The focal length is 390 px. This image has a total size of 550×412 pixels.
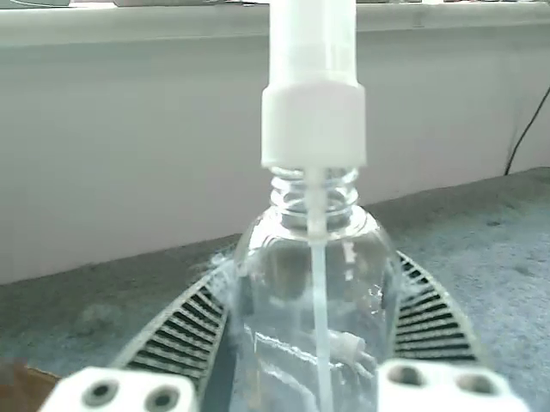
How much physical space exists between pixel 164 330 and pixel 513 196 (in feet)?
2.000

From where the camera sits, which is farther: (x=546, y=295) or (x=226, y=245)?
(x=226, y=245)

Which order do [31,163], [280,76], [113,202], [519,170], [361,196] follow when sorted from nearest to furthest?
[280,76]
[31,163]
[113,202]
[361,196]
[519,170]

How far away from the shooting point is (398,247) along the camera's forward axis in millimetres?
448

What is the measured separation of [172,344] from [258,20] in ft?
1.244

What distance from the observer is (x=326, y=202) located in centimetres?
8.4

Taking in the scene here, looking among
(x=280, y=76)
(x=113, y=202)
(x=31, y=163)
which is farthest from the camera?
(x=113, y=202)

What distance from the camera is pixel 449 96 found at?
557mm

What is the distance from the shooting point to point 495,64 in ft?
1.863

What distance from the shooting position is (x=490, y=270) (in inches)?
15.65

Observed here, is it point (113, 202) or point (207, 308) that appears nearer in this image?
point (207, 308)

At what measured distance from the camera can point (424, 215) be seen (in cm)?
52.0

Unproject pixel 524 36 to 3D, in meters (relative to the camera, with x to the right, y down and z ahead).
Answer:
(0.367, -0.248, 0.568)

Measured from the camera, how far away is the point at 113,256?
0.458 meters

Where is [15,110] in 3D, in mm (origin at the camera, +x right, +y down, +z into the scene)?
(-250, -91, 374)

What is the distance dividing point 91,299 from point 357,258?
375mm

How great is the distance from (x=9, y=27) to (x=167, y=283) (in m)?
0.272

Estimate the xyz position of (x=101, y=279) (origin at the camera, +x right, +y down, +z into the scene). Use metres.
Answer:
(-0.188, 0.081, 0.424)

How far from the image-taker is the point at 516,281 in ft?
1.235

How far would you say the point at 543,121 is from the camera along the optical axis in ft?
2.114

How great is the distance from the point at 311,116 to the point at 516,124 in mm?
673

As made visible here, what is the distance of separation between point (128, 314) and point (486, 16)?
55.9 centimetres

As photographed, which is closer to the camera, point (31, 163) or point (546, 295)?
point (546, 295)
